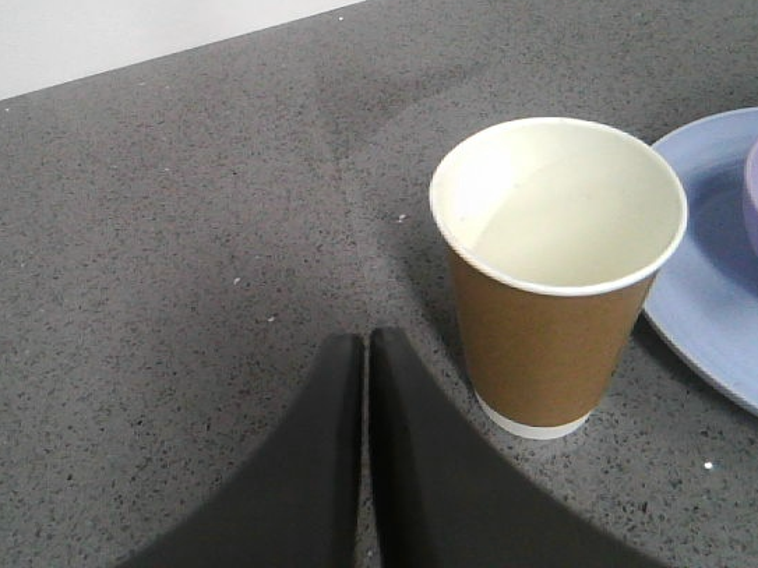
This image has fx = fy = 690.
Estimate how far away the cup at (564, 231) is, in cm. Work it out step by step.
Real size: about 12.2 cm
Edge pixels: (539, 119), (601, 395)
Size in the image = sqrt((601 - 539)^2 + (395 - 119)^2) = 283 px
Distance from the camera = focal length * real size / size in the image = 690 * 12.2 / 283 = 29.7 cm
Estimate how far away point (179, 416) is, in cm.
34.5
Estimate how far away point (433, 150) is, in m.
0.464
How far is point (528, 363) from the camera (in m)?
0.270
